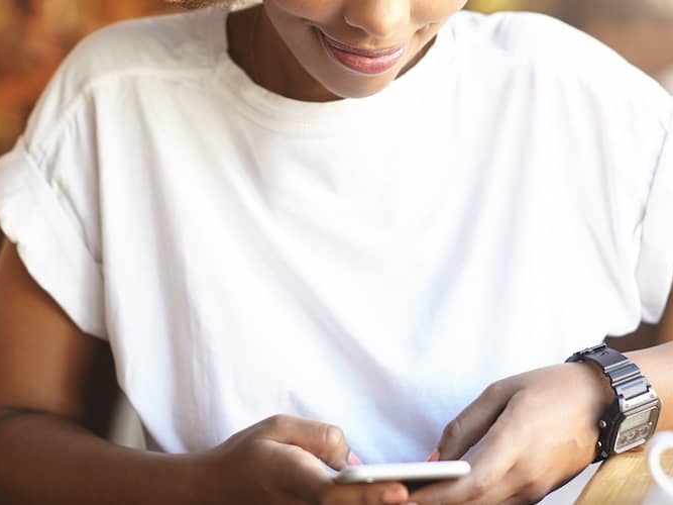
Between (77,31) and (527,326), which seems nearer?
(527,326)

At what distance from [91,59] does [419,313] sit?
0.42 metres

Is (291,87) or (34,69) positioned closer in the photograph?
(291,87)

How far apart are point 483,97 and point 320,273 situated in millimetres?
238

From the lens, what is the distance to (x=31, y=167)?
1276 mm

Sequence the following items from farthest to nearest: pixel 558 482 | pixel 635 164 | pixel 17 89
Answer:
pixel 17 89 > pixel 635 164 > pixel 558 482

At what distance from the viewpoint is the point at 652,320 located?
1.29 m

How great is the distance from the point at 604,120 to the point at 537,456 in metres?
0.40

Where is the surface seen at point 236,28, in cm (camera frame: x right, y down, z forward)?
(-10, -23, 131)

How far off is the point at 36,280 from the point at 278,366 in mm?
244

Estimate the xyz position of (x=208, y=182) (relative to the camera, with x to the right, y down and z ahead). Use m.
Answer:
(-0.13, -0.07, 1.27)

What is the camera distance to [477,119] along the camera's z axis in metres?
1.27

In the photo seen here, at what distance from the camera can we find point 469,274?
4.03 feet

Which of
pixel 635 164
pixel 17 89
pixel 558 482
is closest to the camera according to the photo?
pixel 558 482

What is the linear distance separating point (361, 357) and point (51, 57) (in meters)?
2.84

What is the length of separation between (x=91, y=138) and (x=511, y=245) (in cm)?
43

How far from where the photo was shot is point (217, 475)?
101 centimetres

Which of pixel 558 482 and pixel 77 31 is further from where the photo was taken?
pixel 77 31

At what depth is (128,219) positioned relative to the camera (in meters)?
1.28

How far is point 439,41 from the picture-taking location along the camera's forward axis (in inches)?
49.7

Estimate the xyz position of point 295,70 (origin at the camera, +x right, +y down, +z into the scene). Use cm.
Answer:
(-4, -18, 124)

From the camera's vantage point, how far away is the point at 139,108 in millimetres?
1288

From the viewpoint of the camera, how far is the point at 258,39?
4.22 feet
